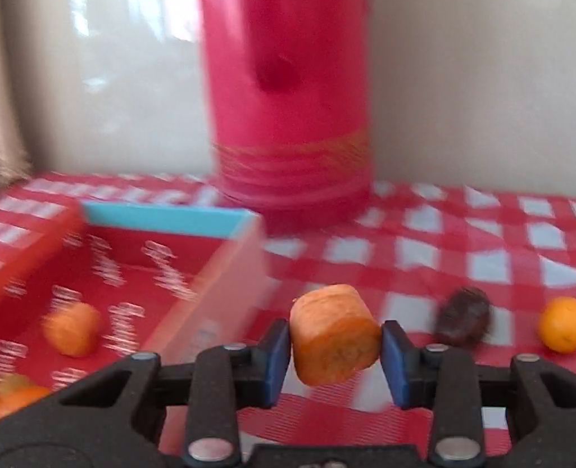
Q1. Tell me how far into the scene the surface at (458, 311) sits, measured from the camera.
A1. 8.5 in.

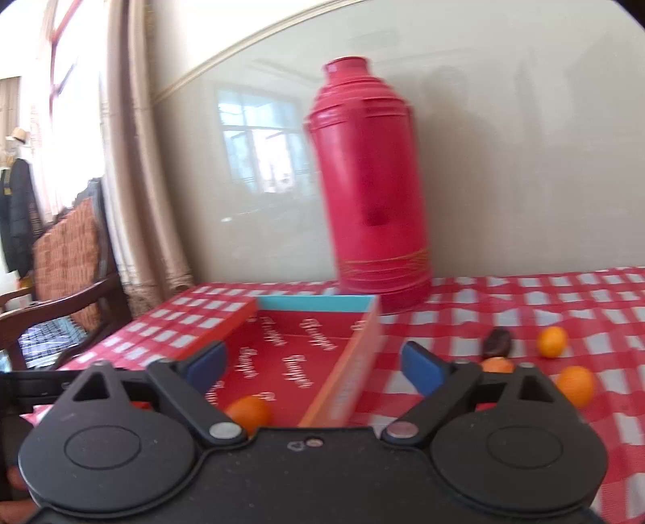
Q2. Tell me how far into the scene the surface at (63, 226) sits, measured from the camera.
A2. 39.0 in.

